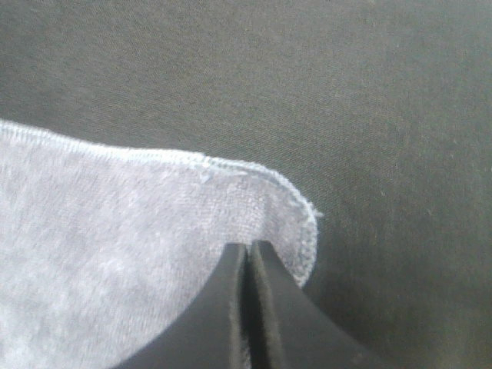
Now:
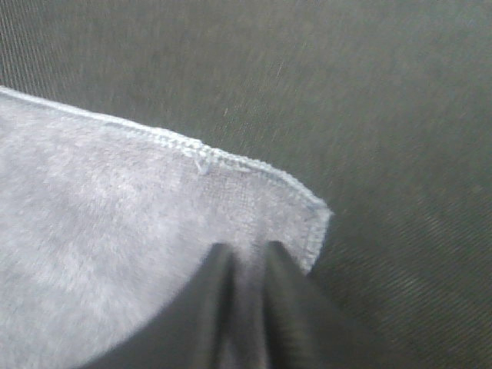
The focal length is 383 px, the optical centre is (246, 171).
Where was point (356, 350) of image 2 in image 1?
on the gripper
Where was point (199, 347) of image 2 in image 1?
on the gripper
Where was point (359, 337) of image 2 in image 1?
on the gripper
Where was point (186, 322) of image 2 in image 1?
on the gripper
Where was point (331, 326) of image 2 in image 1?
on the gripper
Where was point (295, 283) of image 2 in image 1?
on the gripper
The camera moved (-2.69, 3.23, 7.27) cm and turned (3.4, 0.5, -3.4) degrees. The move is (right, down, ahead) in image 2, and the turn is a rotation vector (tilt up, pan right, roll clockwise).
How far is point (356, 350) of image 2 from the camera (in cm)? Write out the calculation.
Same point in image 1: it moves with the camera, so can't triangulate
Depth by eye ~ 6.5 cm
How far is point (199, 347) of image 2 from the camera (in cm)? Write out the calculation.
Same point in image 1: it moves with the camera, so can't triangulate
Depth by eye ~ 6.5 cm
